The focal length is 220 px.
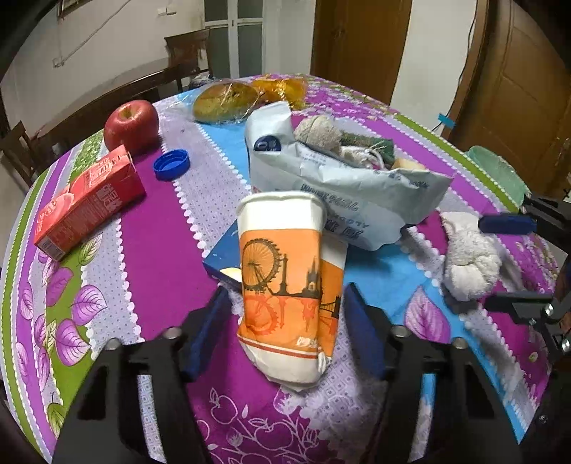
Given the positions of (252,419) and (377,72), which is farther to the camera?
(377,72)

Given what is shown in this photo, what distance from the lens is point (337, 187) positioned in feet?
0.335

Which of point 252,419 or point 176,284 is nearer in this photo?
point 252,419

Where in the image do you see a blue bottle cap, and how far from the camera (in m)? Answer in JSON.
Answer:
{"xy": [171, 164], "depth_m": 0.200}

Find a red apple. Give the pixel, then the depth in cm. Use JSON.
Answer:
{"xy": [131, 126], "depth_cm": 18.2}

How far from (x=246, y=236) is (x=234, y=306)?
4.5 cm

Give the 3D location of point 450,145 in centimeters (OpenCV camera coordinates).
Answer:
(28.1, -15.6, 27.6)

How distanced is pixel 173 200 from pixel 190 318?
124 millimetres

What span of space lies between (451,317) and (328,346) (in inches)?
3.74

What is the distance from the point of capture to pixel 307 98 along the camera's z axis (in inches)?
13.13

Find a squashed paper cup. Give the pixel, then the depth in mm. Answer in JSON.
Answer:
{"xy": [291, 282], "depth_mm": 91}

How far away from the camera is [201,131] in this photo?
9.75 inches

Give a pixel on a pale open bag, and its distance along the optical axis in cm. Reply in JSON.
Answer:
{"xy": [343, 186], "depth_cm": 10.2}

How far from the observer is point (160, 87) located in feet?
4.645

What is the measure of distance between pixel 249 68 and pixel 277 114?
2.560 m

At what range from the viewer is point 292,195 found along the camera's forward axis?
0.103 metres

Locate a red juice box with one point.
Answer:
(89,202)

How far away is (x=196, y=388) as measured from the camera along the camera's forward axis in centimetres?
9.0

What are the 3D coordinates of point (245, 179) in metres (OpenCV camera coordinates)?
(-0.037, -0.050, 0.187)

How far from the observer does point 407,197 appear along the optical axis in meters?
0.110

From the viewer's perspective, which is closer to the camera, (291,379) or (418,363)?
(418,363)

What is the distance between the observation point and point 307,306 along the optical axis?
8.6cm
